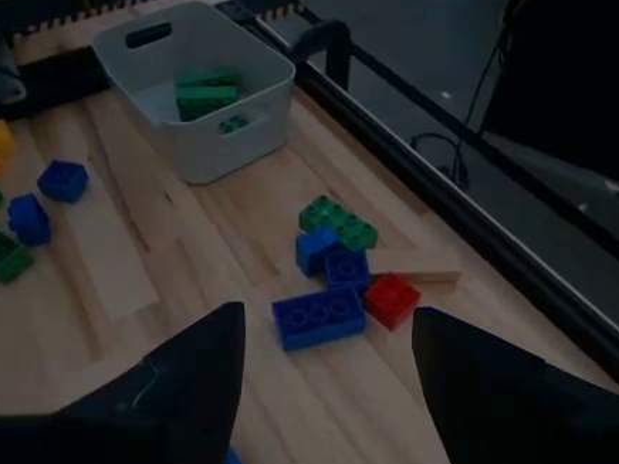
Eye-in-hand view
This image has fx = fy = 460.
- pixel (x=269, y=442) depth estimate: 30.2 centimetres.
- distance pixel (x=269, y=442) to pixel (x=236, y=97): 34.3 centimetres.
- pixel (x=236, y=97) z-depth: 49.0 centimetres.
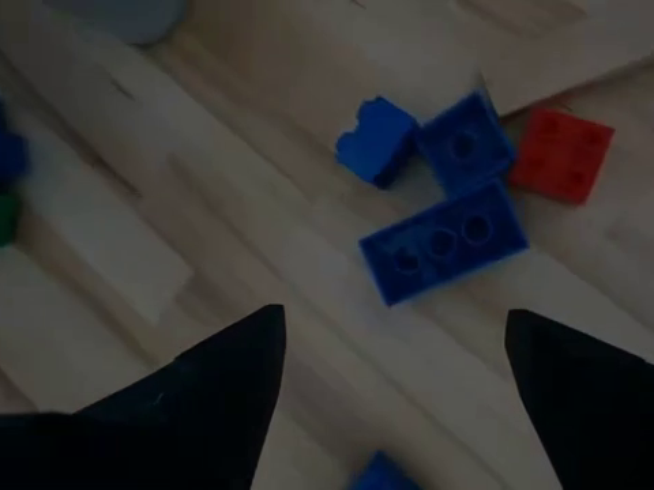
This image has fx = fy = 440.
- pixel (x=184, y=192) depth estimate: 24.4 centimetres.
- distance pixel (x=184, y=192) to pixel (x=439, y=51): 14.8 centimetres.
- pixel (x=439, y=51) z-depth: 20.1 centimetres.
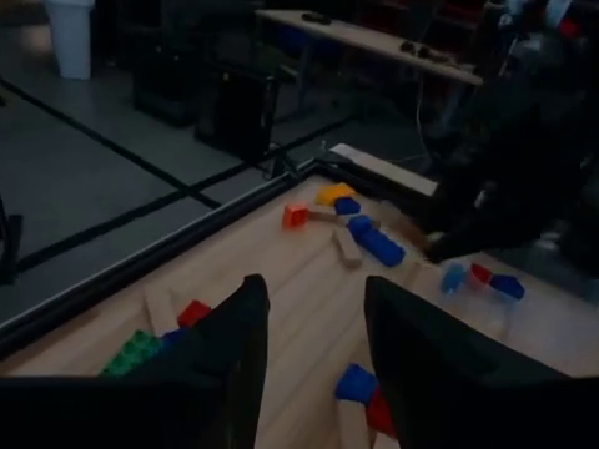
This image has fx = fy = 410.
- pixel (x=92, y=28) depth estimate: 316.6 centimetres.
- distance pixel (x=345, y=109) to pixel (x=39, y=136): 248.3 centimetres.
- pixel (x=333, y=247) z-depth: 60.5 centimetres.
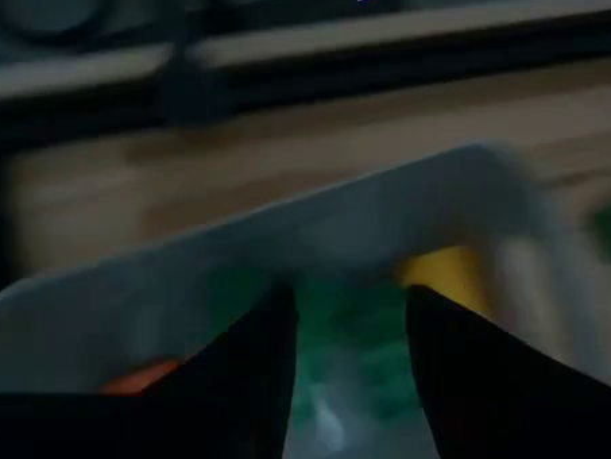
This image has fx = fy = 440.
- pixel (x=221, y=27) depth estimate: 22.4 centimetres.
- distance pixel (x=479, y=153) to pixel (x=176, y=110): 12.8 centimetres.
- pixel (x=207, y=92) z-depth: 19.5 centimetres.
